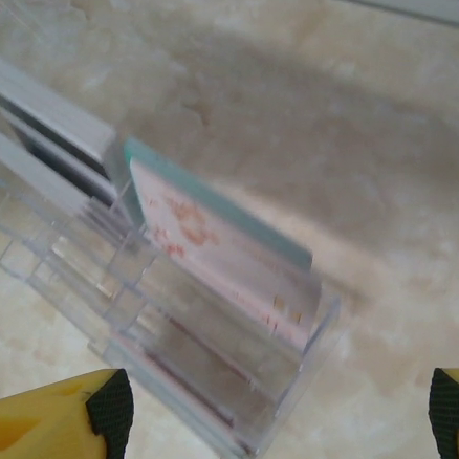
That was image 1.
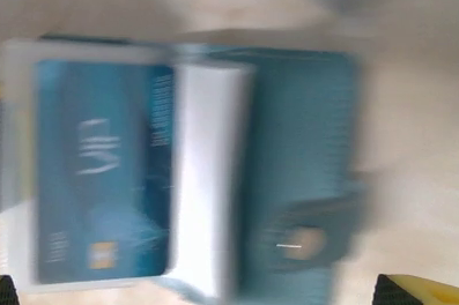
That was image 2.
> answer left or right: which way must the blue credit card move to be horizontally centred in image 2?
right
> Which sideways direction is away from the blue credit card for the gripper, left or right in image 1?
right
